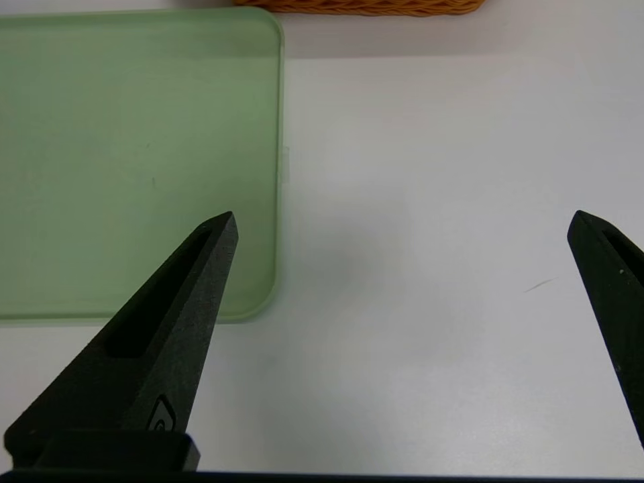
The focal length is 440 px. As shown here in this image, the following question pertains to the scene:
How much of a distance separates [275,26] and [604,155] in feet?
0.99

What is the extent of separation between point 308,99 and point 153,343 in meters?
0.33

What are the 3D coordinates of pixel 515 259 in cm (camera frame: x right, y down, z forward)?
(15.0, 1.4, 32.4)

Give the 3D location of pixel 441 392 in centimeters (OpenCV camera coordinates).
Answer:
(8.7, 11.0, 31.0)

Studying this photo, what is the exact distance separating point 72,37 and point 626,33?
0.49m

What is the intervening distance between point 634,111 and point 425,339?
0.26 metres

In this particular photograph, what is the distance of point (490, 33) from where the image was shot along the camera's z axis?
37.0 cm

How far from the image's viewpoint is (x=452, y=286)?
0.33m

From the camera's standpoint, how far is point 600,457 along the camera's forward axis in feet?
0.94

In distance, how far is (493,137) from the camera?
34.8 centimetres

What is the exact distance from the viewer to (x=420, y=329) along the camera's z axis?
1.056 feet

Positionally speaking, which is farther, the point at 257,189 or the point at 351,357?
the point at 257,189

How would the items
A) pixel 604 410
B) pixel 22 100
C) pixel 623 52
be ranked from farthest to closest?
pixel 22 100 > pixel 623 52 > pixel 604 410

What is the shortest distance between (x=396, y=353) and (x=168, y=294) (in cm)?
25.4

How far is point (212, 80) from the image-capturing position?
0.39 m

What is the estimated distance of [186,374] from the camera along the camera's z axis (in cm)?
8.8

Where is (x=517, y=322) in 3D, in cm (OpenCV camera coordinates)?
(14.7, 6.1, 31.4)

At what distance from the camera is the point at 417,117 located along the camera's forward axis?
361 mm

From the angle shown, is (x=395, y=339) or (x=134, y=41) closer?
(x=395, y=339)

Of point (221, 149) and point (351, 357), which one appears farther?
point (221, 149)

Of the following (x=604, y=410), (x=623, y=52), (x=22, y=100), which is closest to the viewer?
(x=604, y=410)

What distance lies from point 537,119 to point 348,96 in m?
0.16

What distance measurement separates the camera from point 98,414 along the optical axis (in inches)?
2.57
